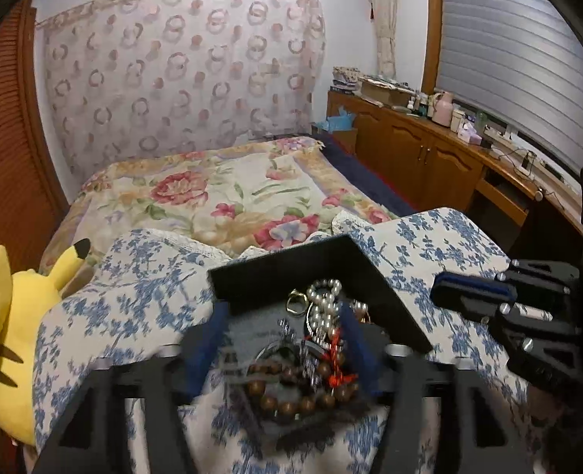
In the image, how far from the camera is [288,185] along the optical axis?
951 mm

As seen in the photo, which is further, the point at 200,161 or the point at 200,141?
the point at 200,141

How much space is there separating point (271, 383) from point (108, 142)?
2.077m

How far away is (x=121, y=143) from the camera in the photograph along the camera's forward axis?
1.451 metres

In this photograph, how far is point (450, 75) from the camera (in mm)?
1201

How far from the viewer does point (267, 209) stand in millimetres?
817

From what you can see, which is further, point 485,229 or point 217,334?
point 485,229

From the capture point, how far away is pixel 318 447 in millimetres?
126

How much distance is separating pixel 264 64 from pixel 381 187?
1.436 meters

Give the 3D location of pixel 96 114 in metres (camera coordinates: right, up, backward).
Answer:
(-1.480, 0.963, -1.195)

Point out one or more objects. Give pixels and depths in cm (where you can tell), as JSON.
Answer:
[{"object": "gold ring", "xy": [295, 302]}, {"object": "bed", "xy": [225, 189], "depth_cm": 92.4}, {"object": "wooden cabinet", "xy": [439, 162], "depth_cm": 117.1}, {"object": "black open jewelry box", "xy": [377, 274], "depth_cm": 18.6}, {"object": "brown bead bracelet", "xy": [291, 406]}, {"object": "pearl string", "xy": [325, 304]}]

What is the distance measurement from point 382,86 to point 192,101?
141.3 cm

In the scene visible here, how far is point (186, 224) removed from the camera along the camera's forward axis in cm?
72.3

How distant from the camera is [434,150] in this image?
3.881 ft

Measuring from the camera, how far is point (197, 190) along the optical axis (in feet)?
2.982

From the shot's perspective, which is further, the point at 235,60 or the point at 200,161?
the point at 235,60

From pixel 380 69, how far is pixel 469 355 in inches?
86.57

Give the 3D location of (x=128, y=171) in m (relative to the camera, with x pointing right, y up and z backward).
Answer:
(-0.820, 0.337, -0.978)
